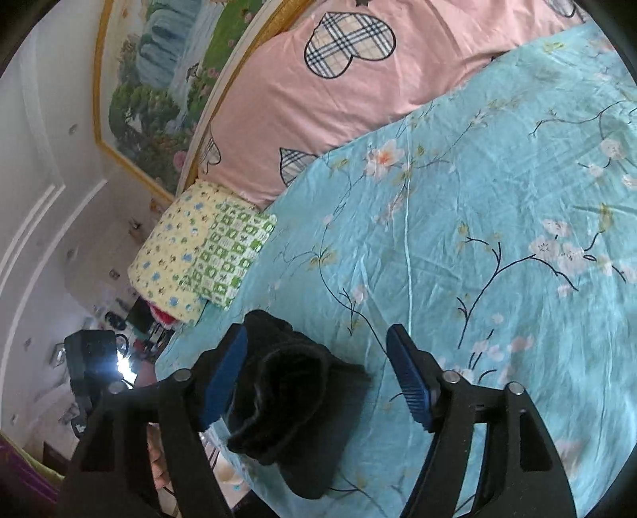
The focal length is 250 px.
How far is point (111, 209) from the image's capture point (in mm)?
2107

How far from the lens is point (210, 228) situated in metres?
0.81

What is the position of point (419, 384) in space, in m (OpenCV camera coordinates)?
(0.036, 0.042, 0.071)

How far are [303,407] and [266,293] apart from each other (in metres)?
0.39

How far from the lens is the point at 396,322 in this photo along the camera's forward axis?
0.21m

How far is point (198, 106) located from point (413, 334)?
1.14 meters

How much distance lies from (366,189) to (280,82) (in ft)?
1.13

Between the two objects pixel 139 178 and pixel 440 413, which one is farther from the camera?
pixel 139 178

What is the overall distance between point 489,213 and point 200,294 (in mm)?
786

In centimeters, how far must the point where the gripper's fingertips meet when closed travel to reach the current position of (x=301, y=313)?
24.7

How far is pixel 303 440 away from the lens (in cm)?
14.8

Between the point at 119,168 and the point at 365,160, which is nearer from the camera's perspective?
the point at 365,160

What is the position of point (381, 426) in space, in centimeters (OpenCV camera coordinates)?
(4.8, 12.1, 14.6)

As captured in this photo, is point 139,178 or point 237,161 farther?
point 139,178

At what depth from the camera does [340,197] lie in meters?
0.50

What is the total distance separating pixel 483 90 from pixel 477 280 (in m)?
0.35

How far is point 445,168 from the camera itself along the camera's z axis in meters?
0.26

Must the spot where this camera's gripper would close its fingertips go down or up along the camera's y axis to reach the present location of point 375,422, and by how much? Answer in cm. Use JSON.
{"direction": "down", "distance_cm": 8.5}

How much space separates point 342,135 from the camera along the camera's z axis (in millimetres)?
536

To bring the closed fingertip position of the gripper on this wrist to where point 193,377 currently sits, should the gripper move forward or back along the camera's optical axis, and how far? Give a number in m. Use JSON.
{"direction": "back", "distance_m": 0.058}

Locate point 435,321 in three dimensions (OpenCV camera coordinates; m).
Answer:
(0.093, 0.047, 0.171)

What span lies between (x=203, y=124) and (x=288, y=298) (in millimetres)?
921

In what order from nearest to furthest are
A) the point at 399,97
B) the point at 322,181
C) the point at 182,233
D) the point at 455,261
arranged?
the point at 455,261 < the point at 399,97 < the point at 322,181 < the point at 182,233

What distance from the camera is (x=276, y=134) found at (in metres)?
0.59

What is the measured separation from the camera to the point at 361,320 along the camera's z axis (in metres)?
0.26

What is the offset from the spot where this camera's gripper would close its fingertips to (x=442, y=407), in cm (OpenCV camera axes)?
(4.1, 1.1, -6.7)

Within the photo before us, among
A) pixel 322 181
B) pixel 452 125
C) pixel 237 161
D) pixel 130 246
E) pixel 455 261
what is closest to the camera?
pixel 455 261
